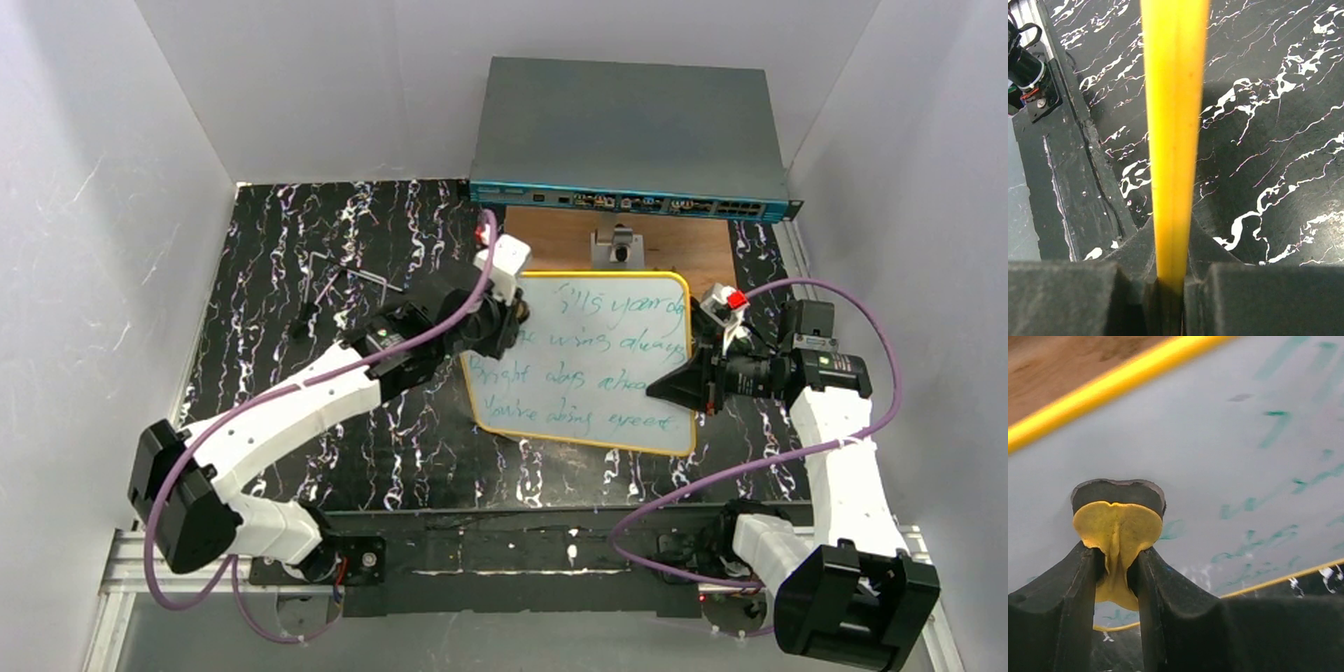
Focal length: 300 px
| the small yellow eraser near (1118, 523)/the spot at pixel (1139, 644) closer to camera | small yellow eraser near (1118, 523) |
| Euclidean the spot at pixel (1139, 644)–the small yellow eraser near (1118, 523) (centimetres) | 26 |
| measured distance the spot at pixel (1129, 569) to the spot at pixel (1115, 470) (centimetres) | 4 |
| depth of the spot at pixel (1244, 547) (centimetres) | 22 |
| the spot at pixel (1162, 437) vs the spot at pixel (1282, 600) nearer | spot at pixel (1282, 600) |
